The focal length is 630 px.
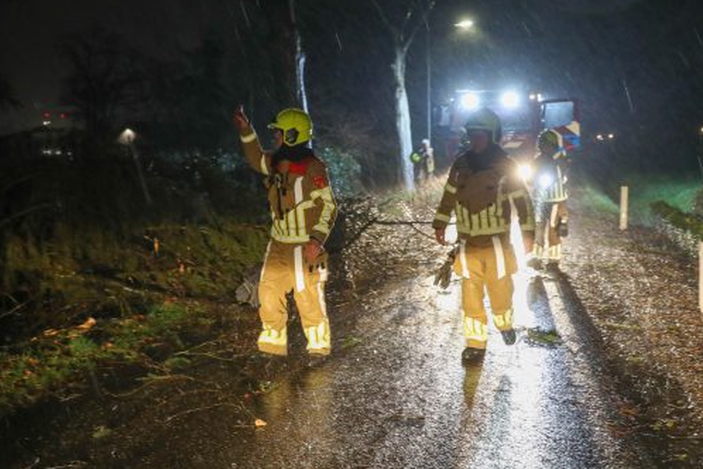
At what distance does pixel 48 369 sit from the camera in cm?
554

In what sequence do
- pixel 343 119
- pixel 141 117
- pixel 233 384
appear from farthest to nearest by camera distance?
pixel 141 117 > pixel 343 119 > pixel 233 384

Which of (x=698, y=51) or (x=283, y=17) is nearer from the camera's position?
(x=283, y=17)

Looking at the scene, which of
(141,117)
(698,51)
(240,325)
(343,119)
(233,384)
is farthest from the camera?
(698,51)

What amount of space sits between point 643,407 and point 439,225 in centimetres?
230

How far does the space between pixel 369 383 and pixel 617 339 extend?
8.84 feet

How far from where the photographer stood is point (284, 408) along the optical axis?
476 cm

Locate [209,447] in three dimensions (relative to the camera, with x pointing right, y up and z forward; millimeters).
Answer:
(-963, -1436, 4208)

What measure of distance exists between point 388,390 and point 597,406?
1.56m

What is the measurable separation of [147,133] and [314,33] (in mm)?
8968

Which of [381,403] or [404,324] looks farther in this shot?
[404,324]

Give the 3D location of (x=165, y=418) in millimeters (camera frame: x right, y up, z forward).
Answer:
(-1399, -1384, 4661)

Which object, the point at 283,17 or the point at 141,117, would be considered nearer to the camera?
the point at 283,17

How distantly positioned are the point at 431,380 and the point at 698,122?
4146cm

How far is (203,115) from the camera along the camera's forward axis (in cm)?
3030

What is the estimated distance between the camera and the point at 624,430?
4.43 m

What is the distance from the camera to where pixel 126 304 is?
709cm

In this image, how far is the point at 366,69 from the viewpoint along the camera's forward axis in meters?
30.8

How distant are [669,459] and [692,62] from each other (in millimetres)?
43964

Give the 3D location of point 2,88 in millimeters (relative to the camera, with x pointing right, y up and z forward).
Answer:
(-4557, 1905, 7938)

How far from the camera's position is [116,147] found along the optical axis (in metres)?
8.84

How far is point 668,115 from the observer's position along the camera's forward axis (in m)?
44.9

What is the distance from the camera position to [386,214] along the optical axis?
15888mm
